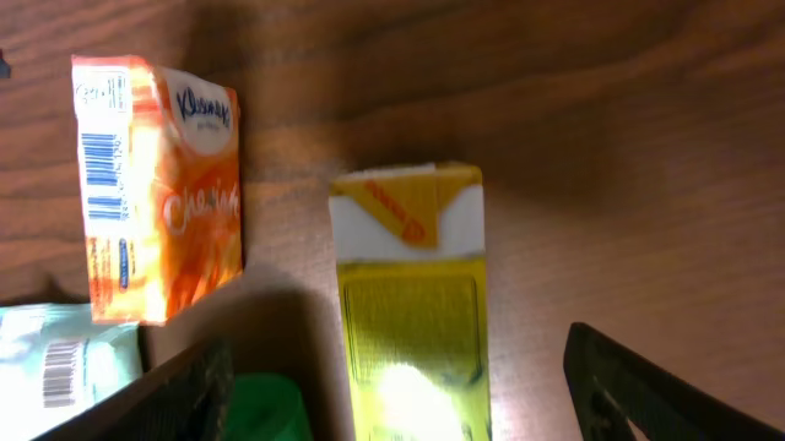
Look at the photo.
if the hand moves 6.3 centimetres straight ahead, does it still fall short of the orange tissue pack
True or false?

false

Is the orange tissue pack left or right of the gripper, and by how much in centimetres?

For the orange tissue pack: 6.3 centimetres left.

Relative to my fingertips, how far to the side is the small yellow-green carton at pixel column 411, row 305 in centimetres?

Best guess: 0.6 centimetres right.

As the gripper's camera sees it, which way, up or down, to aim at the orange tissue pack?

Needs to go up.

